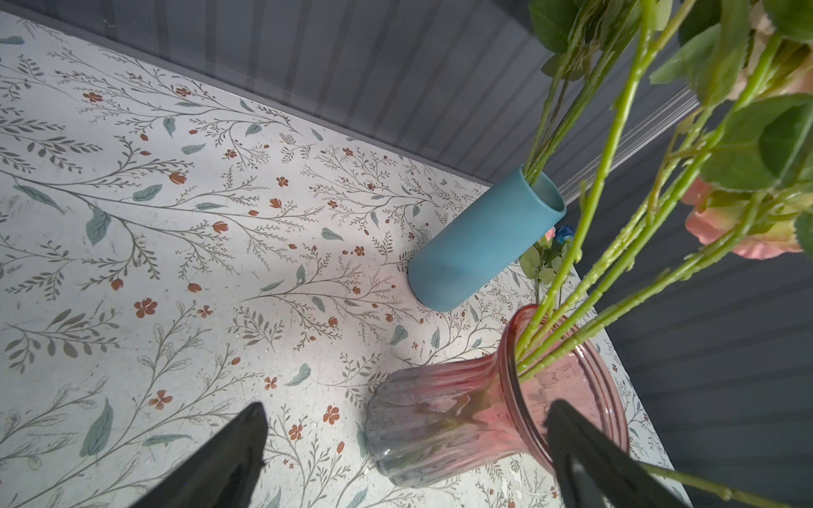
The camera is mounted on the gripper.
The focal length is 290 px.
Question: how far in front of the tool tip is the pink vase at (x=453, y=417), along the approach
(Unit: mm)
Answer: 78 millimetres.

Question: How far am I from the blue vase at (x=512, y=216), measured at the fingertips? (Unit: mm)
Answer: 249 millimetres.

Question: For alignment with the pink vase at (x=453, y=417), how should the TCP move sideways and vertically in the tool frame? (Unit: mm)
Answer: 36 millimetres right; 113 millimetres down.

